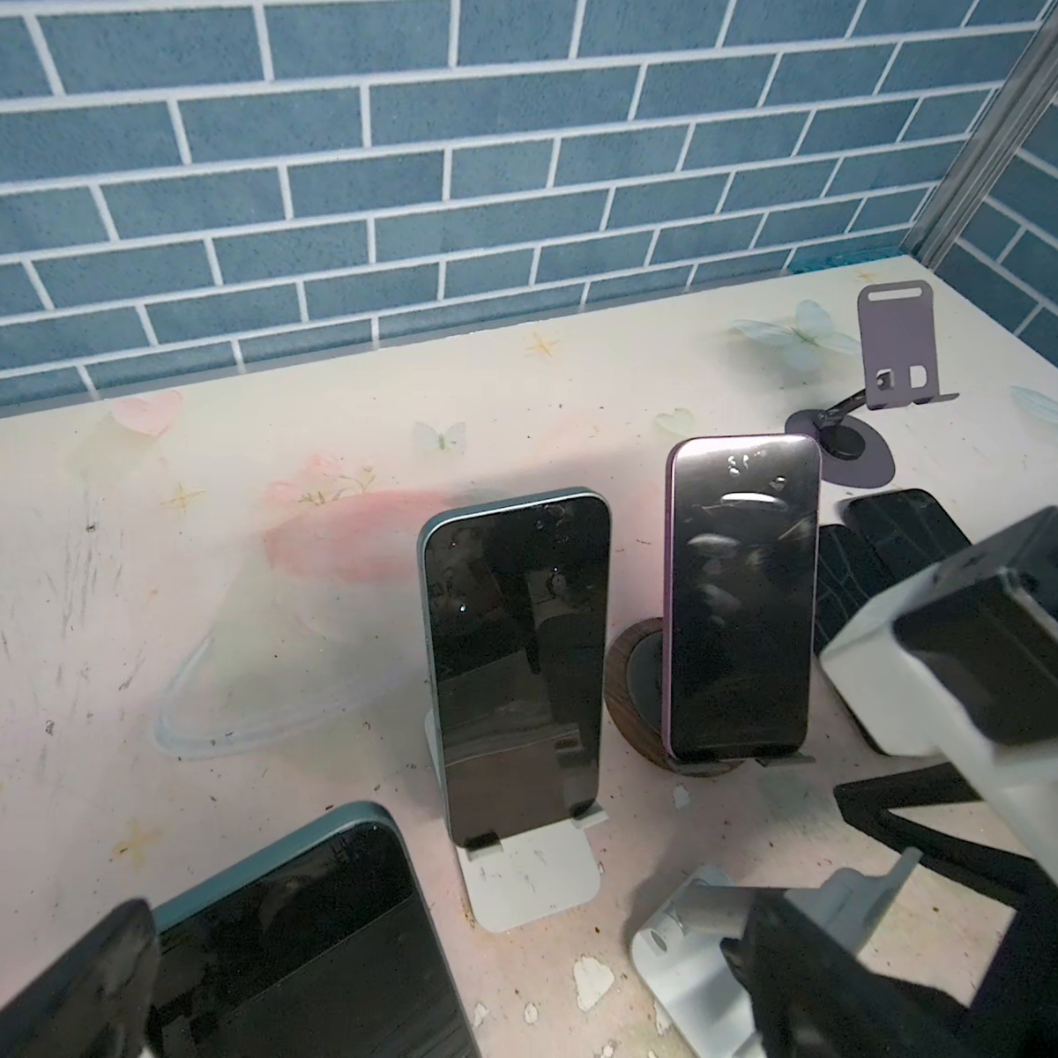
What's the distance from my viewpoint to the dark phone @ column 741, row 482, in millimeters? approximately 269 millimeters
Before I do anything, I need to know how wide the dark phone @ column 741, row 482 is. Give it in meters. approximately 0.072 meters
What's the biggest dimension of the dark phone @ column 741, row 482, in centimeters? approximately 14.4 centimeters
